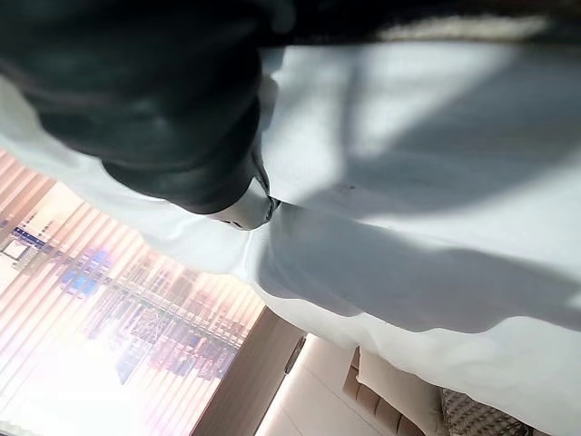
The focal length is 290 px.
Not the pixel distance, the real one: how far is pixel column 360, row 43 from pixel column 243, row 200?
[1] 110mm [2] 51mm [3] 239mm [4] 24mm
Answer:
[2] 51mm
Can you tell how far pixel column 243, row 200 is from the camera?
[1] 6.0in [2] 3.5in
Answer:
[2] 3.5in
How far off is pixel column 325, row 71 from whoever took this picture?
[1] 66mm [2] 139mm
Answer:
[1] 66mm
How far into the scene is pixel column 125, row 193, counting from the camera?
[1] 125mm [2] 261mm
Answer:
[1] 125mm
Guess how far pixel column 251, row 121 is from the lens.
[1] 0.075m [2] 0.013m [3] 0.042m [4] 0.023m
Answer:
[1] 0.075m
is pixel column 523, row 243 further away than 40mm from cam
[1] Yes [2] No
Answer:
[1] Yes
